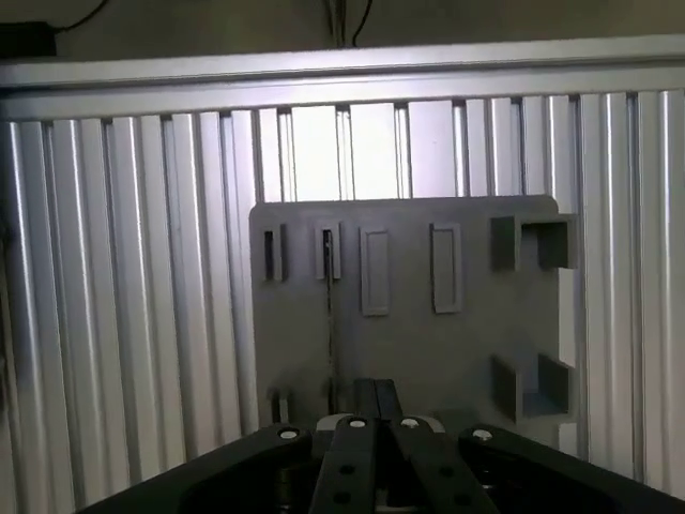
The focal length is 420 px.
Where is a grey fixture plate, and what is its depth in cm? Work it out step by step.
Position in the image: (443, 307)
Edge pixels: (254, 319), (558, 319)
Span in pixels = 558 - 254 = 304 px
True span ≈ 20.6 cm
Distance = focal length * true span / span in pixels = 420 * 20.6 / 304 = 28.5 cm
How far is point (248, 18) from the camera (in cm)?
112.8
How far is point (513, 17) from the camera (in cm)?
109.5
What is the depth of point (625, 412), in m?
0.297
